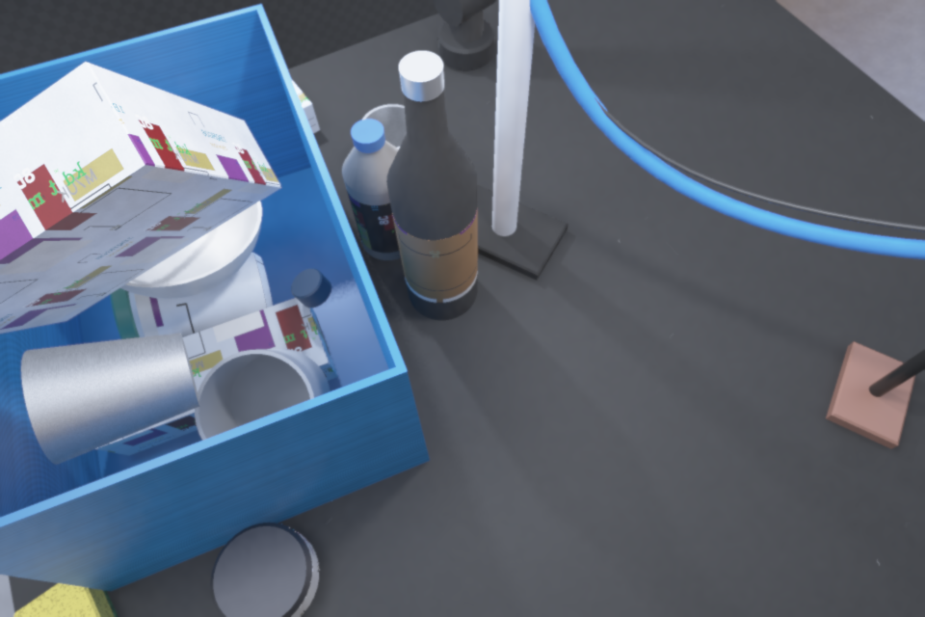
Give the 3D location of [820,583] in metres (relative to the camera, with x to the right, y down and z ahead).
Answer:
(0.309, 0.237, 0.541)

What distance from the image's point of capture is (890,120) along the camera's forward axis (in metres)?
0.791

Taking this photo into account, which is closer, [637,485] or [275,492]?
[275,492]

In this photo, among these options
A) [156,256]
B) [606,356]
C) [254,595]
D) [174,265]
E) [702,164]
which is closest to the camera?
[156,256]

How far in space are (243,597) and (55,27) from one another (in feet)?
2.743

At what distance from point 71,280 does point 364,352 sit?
28.8 cm

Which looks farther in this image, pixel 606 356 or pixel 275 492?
pixel 606 356

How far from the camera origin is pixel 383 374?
0.404 meters

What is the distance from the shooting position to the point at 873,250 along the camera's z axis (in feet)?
1.538

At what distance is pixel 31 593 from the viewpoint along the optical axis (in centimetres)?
55.0

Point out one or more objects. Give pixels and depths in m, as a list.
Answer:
- box [111,189]: 0.318 m
- bottle [371,189]: 0.602 m

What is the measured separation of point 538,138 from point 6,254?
1.969 ft

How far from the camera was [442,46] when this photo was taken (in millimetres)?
831

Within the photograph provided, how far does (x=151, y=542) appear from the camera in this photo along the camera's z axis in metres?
0.486

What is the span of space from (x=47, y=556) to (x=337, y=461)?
0.667 ft

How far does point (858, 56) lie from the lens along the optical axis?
2.169m

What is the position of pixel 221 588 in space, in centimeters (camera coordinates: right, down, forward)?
(-19.9, 23.1, 51.7)

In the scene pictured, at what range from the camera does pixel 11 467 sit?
18.37 inches
